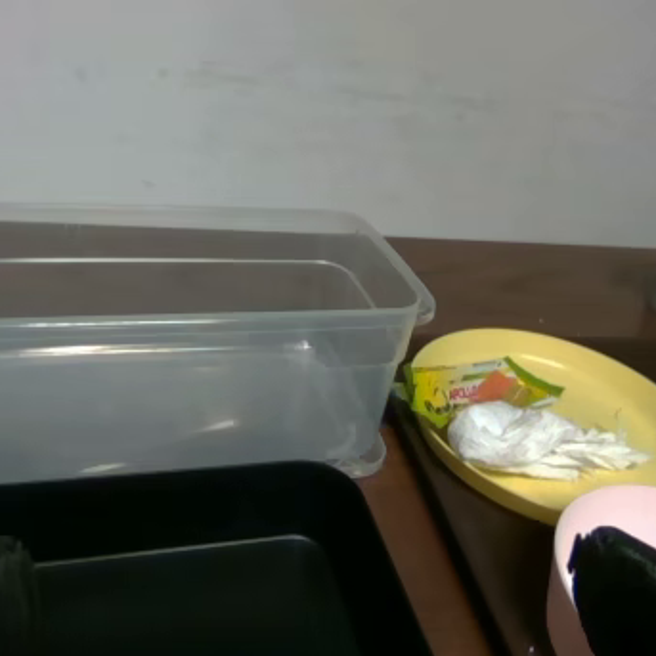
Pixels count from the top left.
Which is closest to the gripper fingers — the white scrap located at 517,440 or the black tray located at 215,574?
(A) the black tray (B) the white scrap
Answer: A
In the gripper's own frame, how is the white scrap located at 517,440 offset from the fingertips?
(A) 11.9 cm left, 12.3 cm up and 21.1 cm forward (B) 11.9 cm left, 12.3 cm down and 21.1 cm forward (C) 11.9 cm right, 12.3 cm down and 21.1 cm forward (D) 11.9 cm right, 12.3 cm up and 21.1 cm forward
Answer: C
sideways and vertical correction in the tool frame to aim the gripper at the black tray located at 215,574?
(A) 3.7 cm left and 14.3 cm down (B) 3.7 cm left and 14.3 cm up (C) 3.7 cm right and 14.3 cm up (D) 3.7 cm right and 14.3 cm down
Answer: A
